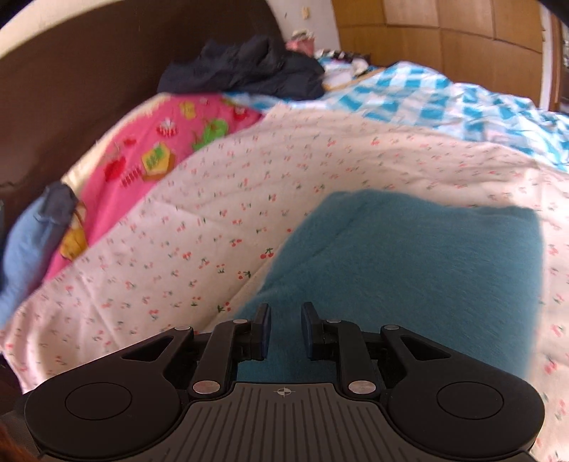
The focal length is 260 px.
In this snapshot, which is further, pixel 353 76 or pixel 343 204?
pixel 353 76

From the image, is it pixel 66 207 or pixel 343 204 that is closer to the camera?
pixel 343 204

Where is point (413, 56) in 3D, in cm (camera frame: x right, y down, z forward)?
(92.6, -138.3, 140.6)

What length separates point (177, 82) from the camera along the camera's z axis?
0.525 m

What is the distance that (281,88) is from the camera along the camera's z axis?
601mm

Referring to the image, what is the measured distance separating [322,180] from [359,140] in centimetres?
14.8

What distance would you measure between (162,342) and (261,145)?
0.430m

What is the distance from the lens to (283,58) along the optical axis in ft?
2.149

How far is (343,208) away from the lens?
22.1 centimetres

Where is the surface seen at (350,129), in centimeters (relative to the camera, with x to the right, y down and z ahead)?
(12.1, -22.0, 45.8)

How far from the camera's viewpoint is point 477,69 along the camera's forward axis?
1168 millimetres

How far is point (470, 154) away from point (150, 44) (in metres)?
0.947

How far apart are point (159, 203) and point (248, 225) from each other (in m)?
0.192

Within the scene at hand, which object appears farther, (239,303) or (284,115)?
(284,115)

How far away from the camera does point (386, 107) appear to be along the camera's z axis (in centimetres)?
52.7

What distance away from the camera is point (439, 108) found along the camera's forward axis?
498 millimetres

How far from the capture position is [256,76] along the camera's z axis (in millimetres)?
574
